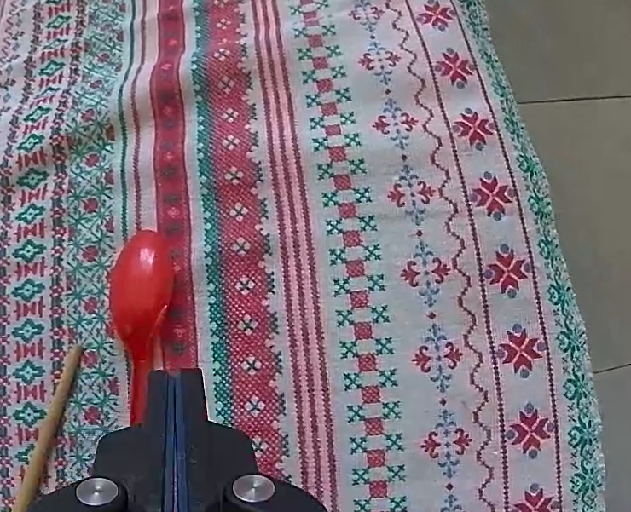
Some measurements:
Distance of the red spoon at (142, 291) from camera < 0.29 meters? Yes.
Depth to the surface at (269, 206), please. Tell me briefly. The camera depth at the surface at (269, 206) is 0.199 meters.
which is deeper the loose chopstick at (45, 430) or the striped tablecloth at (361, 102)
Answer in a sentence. When the loose chopstick at (45, 430) and the striped tablecloth at (361, 102) are compared by camera distance, the farther is the striped tablecloth.
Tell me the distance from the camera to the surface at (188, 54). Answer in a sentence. In camera coordinates, the surface at (188, 54) has a depth of 0.220 meters.
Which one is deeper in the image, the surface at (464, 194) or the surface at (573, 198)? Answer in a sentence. Looking at the surface at (573, 198) and the surface at (464, 194), the one further back is the surface at (573, 198).
